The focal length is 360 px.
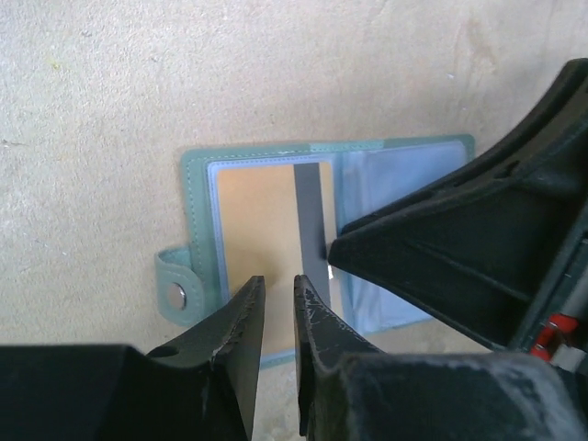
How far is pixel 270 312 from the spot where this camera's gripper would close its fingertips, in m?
0.032

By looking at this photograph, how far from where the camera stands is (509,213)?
0.400 ft

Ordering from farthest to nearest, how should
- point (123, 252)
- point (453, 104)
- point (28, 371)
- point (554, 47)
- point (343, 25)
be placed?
1. point (554, 47)
2. point (453, 104)
3. point (343, 25)
4. point (123, 252)
5. point (28, 371)

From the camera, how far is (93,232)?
0.470ft

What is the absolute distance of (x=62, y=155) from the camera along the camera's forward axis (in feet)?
0.449

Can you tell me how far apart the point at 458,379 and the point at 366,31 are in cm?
18.3

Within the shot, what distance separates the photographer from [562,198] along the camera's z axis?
0.111m

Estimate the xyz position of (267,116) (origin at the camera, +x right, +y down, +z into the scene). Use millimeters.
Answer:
(-14, -49, 164)

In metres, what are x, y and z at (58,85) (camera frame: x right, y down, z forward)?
(-0.091, -0.052, 0.134)

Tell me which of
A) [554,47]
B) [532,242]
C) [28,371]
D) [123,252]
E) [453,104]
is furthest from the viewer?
[554,47]

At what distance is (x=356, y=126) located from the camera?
180 mm

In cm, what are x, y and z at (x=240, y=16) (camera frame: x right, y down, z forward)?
(-2.5, -9.1, 15.5)

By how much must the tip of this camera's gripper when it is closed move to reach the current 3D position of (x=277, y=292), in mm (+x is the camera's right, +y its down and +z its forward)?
(-2, 9, 26)

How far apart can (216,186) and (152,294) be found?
0.178 ft

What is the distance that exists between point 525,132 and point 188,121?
135mm

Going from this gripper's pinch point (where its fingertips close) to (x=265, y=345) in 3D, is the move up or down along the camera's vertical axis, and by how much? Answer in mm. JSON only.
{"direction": "down", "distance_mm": 35}

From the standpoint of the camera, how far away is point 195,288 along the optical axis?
159mm

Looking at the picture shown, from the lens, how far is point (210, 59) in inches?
6.00

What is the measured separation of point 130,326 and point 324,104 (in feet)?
0.440

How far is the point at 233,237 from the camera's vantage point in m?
0.164

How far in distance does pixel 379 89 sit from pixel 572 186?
0.339 ft

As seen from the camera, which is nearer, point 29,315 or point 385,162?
point 29,315

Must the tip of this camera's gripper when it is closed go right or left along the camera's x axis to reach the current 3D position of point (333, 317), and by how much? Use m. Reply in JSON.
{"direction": "right", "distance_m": 0.018}

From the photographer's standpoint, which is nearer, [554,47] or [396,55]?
[396,55]

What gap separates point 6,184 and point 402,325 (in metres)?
0.197

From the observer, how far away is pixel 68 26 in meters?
0.133
